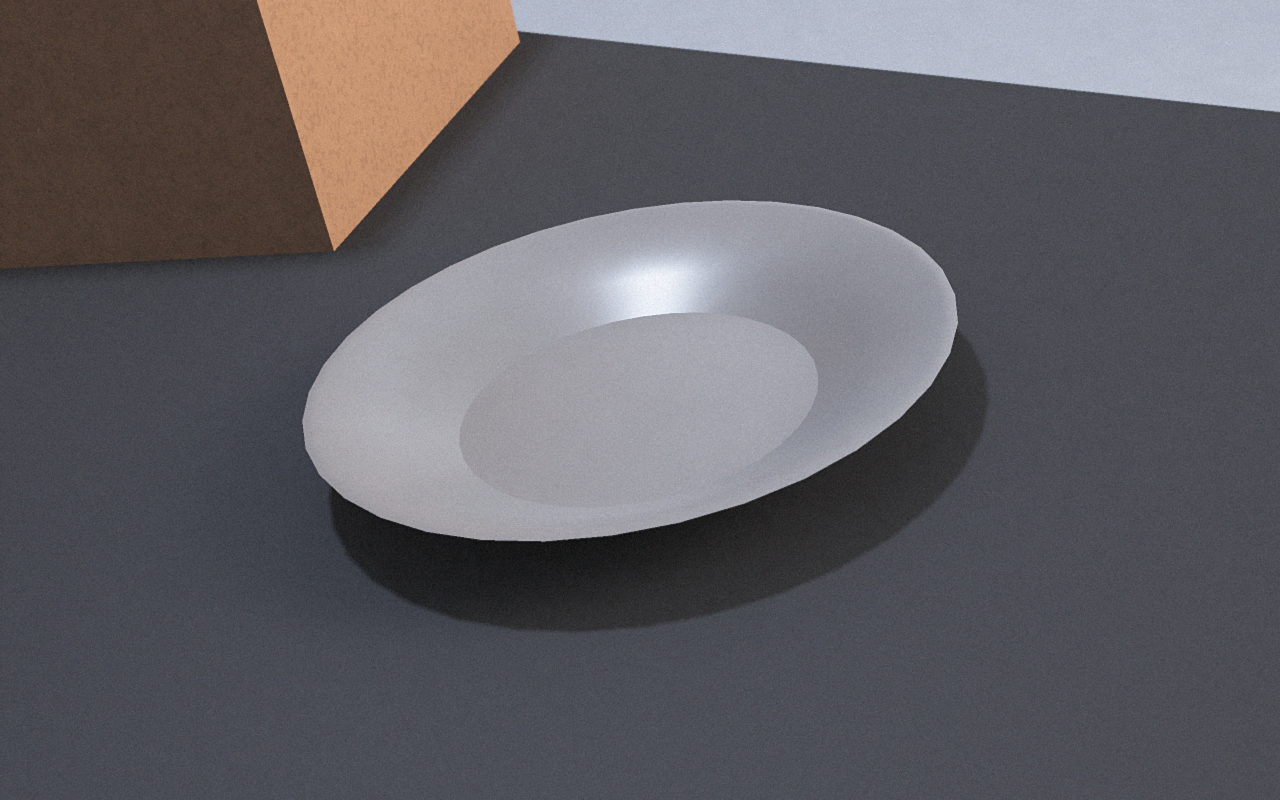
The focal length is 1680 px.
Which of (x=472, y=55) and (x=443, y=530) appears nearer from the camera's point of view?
(x=443, y=530)

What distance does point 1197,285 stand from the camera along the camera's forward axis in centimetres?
44.6

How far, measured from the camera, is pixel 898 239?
17.88 inches

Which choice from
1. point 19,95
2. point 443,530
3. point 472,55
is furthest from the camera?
point 472,55

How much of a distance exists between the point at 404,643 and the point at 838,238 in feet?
0.57

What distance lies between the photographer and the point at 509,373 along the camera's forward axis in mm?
467

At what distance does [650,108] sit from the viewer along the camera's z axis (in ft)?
2.08

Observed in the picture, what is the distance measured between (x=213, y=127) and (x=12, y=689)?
23.4 cm

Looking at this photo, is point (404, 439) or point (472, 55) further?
point (472, 55)

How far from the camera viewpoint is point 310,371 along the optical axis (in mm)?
500

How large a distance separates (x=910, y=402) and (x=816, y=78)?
10.87 inches

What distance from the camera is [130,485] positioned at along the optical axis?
0.46m

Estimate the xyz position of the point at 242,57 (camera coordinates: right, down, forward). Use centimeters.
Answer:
(-12.9, -11.1, 54.3)

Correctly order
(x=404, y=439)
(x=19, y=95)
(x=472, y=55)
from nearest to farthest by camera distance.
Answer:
1. (x=404, y=439)
2. (x=19, y=95)
3. (x=472, y=55)

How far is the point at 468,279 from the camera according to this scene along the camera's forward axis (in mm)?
490

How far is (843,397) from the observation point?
41.4 cm

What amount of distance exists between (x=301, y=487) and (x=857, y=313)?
6.07 inches

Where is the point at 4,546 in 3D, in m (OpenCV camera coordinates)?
(-0.169, 0.039, 0.445)

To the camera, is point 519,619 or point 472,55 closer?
point 519,619

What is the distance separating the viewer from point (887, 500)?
1.274 ft

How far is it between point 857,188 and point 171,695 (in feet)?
0.90

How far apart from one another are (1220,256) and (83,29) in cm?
36.5

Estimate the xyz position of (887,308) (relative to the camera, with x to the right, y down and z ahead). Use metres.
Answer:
(0.064, -0.024, 0.436)
